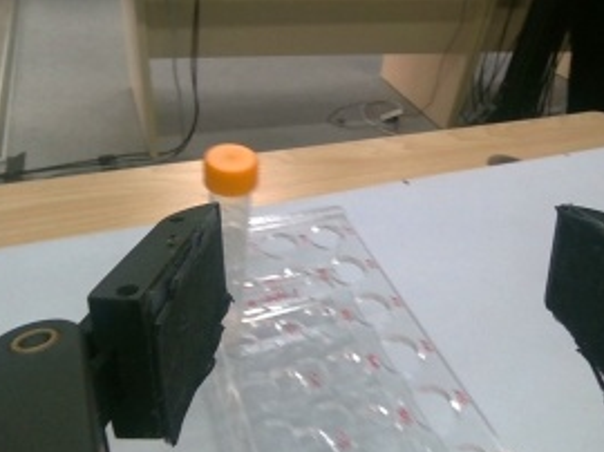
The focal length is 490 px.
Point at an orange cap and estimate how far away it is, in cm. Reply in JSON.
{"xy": [231, 162], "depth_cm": 18.2}
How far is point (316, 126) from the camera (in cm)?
188.8
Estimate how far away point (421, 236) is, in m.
0.36
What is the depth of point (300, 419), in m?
0.16
